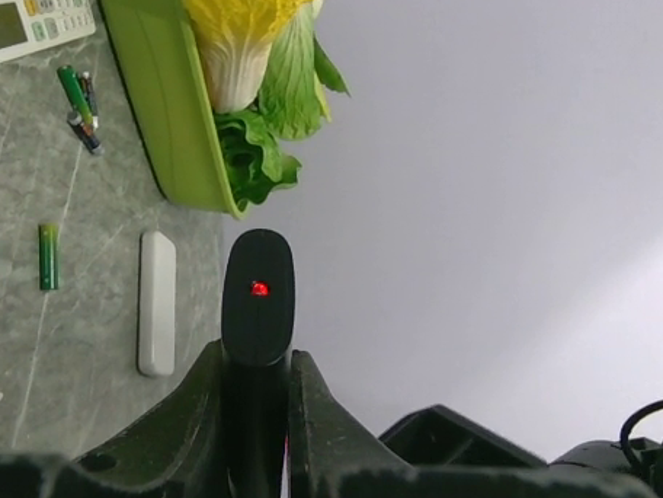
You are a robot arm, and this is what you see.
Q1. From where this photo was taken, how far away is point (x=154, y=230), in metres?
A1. ~0.562 m

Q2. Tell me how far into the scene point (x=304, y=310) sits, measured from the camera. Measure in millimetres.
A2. ~845 mm

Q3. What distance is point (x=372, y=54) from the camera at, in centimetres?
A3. ~89.4 cm

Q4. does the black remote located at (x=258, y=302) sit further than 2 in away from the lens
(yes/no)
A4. yes

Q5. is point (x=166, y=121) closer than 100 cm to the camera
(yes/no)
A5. yes

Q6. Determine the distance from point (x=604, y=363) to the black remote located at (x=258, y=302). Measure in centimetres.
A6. ~82.2 cm

